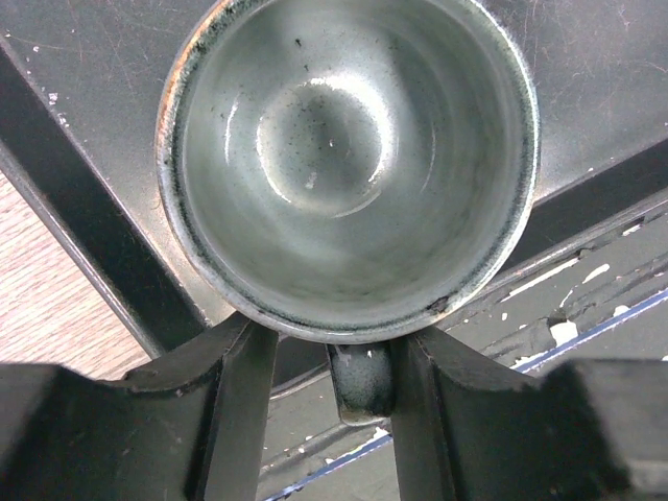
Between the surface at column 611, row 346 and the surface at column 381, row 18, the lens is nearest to the surface at column 381, row 18.
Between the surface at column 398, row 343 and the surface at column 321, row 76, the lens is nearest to the surface at column 398, row 343.
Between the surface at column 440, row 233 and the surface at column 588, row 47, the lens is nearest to the surface at column 440, row 233.
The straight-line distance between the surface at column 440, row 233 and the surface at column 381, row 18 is 2 inches.
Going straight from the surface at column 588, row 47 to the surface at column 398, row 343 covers 6 inches.
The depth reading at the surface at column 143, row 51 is 6 inches.
